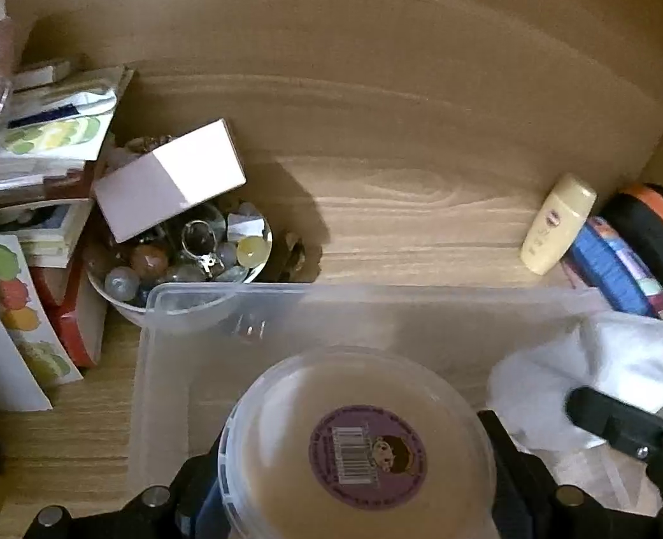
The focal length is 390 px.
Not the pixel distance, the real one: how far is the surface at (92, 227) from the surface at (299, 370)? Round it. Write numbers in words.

six inches

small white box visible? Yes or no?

yes

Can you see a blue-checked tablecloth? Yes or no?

no

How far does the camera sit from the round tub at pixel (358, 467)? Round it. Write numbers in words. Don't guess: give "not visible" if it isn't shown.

three inches

